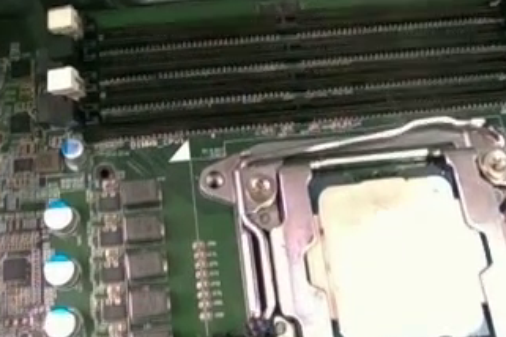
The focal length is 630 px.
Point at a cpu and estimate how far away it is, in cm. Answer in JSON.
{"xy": [390, 254], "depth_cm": 17.0}
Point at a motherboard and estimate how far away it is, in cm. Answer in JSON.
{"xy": [155, 207], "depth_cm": 18.1}
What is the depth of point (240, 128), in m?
0.19
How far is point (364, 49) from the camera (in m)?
0.20
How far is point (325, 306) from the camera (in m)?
0.17
